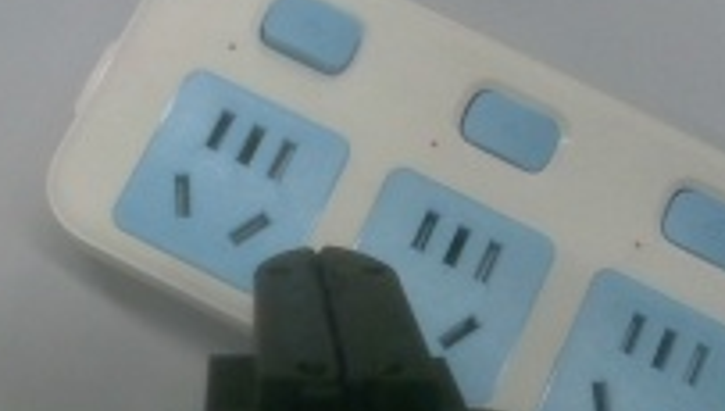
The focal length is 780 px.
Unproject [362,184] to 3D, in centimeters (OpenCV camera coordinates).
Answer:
(0.0, -0.4, 14.6)

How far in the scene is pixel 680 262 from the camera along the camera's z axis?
15.3 centimetres

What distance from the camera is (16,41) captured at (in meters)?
0.17

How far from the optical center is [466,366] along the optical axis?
0.14 m

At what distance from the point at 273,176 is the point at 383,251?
24 mm

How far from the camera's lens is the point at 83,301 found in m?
0.16

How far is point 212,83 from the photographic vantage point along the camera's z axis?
0.14 m

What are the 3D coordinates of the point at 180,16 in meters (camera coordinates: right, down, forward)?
(-0.035, -0.036, 0.148)

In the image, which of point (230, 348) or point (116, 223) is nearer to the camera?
point (116, 223)

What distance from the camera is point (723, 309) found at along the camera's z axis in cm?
15.3

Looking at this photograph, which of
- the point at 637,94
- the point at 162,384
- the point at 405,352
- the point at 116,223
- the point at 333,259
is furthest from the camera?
the point at 637,94

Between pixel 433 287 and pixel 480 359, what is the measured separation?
1.5 cm

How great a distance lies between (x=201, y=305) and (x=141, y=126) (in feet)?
0.12

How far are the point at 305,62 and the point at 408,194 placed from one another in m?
0.03

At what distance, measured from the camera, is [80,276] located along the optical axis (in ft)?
0.53

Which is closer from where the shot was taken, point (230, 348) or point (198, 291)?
point (198, 291)

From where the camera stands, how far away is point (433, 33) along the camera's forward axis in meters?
0.16

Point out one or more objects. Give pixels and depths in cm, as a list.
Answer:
- white power strip (512, 244): 14.8 cm
